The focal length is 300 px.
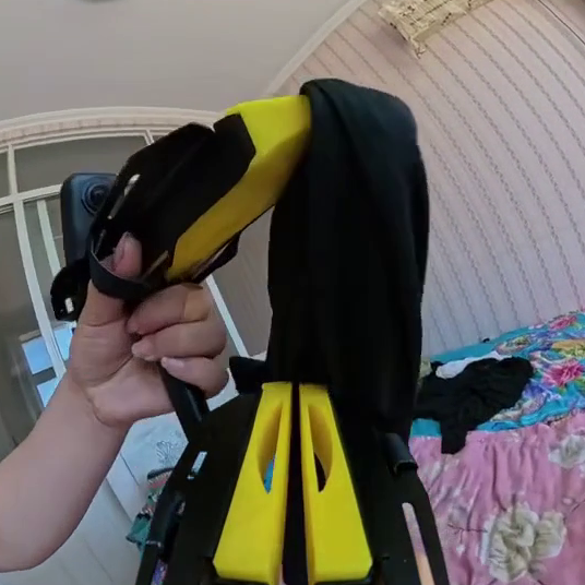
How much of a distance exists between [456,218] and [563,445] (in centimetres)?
142.9

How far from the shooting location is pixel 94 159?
1871 mm

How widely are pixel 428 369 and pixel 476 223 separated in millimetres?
865

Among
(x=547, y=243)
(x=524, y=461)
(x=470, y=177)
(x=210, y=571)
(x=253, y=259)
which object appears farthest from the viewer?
(x=253, y=259)

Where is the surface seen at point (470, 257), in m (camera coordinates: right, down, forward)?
(0.984, -0.247, 1.579)

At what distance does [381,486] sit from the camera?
6.5 cm

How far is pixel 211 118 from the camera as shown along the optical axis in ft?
8.254

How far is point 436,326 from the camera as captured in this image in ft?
5.868

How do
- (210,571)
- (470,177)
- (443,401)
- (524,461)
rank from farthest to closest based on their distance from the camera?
(470,177)
(443,401)
(524,461)
(210,571)

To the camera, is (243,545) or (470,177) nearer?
(243,545)

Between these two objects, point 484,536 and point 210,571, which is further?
point 484,536

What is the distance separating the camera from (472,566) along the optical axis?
0.288 metres

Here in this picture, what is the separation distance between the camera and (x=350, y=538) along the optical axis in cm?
5.1

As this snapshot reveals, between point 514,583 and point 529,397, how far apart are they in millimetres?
651

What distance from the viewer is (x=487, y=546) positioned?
1.030 ft

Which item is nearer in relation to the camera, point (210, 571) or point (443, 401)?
point (210, 571)

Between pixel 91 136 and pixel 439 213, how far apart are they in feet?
7.767

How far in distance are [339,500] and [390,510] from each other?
0.042 ft

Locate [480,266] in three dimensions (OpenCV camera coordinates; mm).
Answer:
(1028, -196, 1542)

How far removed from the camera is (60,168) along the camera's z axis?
66.97 inches

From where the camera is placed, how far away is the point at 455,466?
57.7 cm

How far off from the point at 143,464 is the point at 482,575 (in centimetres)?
125.7

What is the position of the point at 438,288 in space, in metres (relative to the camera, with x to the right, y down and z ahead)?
(0.867, -0.058, 1.745)
